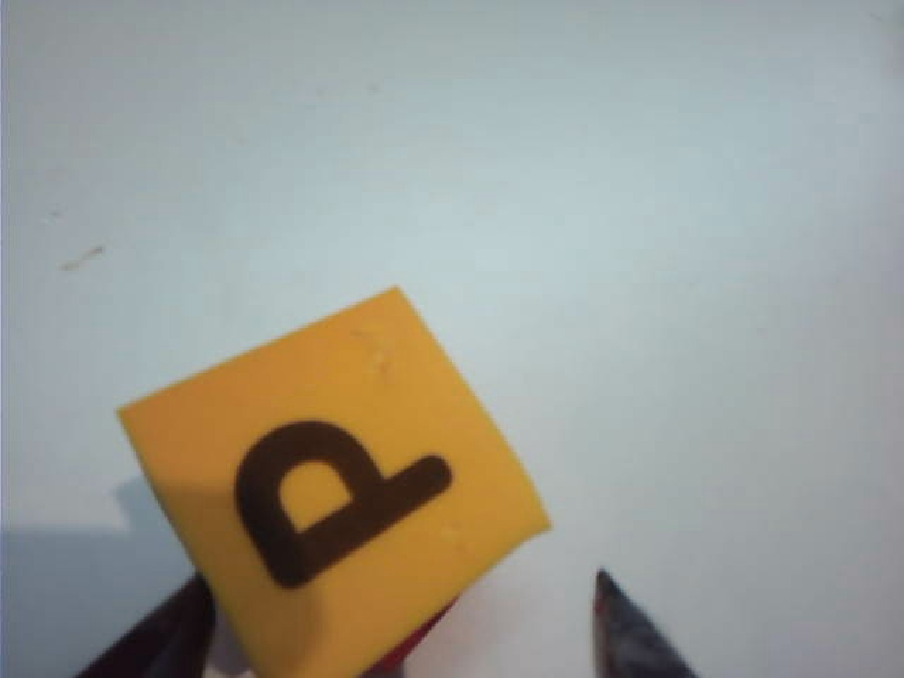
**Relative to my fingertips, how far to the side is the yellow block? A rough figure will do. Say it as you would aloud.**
Left: eleven millimetres.

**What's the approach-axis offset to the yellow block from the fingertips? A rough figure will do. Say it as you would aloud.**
Twelve millimetres.

